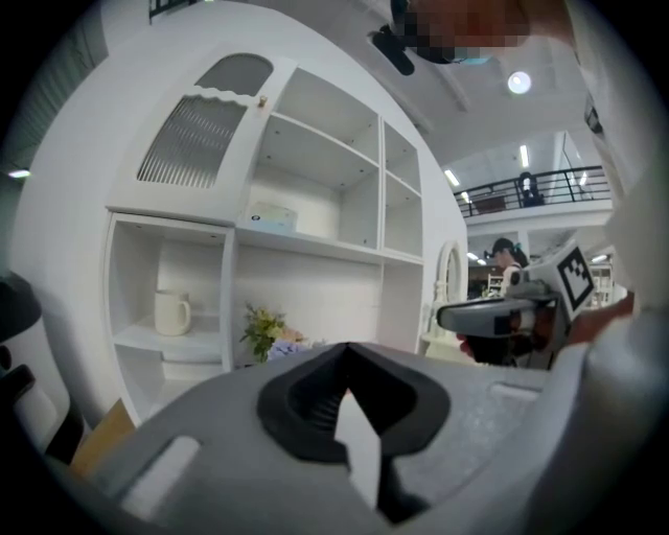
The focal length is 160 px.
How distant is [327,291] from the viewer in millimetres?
704

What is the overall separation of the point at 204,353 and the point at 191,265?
0.983ft

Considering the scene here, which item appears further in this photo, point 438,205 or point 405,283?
point 438,205

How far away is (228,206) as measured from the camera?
0.271m

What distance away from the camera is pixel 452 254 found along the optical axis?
1.609m

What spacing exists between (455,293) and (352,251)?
1.852 metres

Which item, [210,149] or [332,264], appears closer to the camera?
[210,149]

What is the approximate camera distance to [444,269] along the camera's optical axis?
1.348m

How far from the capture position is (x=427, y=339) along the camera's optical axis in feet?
3.851

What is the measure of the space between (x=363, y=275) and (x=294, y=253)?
1.250 feet

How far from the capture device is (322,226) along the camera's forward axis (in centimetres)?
67.5

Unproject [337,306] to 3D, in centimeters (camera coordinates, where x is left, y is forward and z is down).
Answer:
(1.0, 73.1, 18.8)

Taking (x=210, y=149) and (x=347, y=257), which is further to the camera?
(x=347, y=257)

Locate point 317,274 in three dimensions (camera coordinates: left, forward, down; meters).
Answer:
(0.095, 0.678, 0.031)

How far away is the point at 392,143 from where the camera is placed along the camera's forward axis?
697 mm

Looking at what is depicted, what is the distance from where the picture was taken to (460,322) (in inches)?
5.33

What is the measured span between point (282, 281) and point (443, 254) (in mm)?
1492

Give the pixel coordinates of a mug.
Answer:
(172,312)
